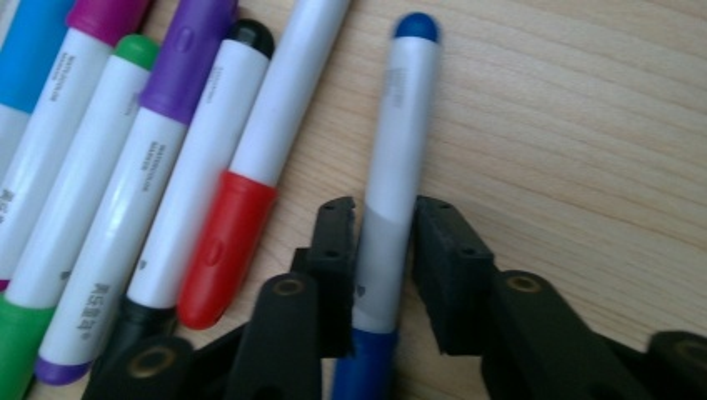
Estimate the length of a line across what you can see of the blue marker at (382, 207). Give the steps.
True span ~ 1.1 cm
Endpoints: (365, 204), (412, 212)
Apparent span = sqrt((412 - 365)**2 + (212 - 204)**2) = 48 px
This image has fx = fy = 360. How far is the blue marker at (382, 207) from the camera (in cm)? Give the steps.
Distance = focal length * true span / apparent span = 360 * 1.1 / 48 = 8.3 cm
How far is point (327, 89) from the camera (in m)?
0.117
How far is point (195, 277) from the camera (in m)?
0.105
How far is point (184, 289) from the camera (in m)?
0.106
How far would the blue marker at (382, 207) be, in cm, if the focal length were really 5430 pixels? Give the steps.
Distance = focal length * true span / apparent span = 5430 * 1.1 / 48 = 124.4 cm
